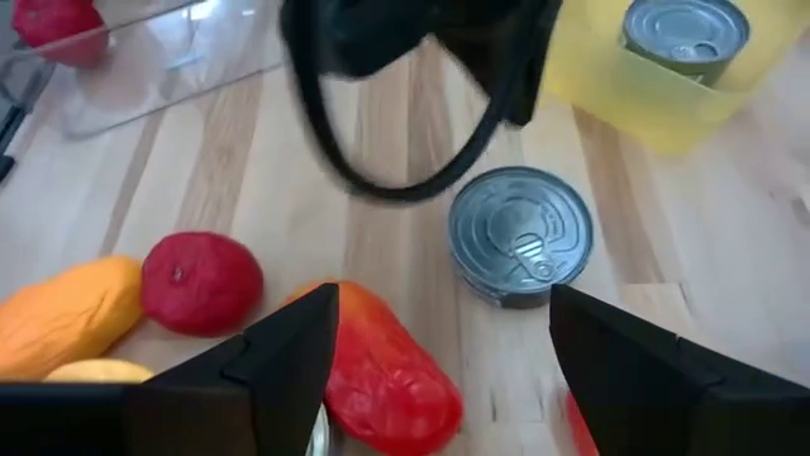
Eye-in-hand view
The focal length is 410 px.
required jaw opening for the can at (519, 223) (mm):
83
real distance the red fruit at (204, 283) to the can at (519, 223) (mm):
184
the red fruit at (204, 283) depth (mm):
228
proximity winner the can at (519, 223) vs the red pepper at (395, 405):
red pepper
